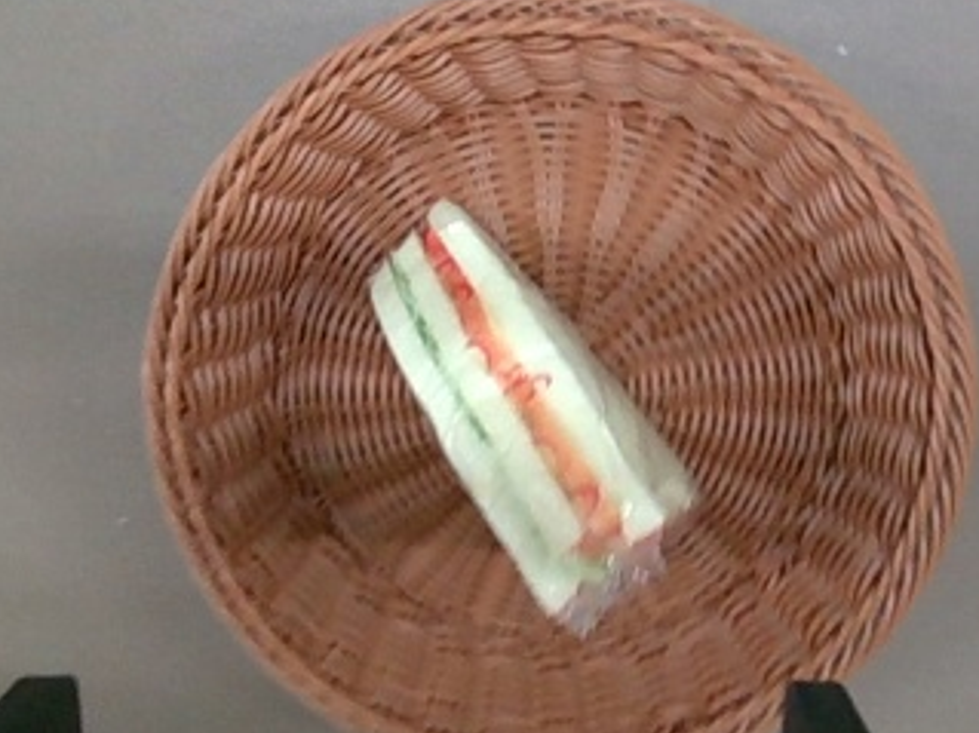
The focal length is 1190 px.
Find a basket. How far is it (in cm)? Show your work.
Pixel: (277, 179)
Opposite edges: (231, 614), (895, 150)
Apparent span = sqrt((895 - 231)**2 + (614 - 150)**2) = 810 px
True span ~ 28.9 cm
Depth = focal length * true span / apparent span = 1190 * 28.9 / 810 = 42.5 cm
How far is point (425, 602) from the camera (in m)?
0.482
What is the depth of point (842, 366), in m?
0.457
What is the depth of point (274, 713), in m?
0.508
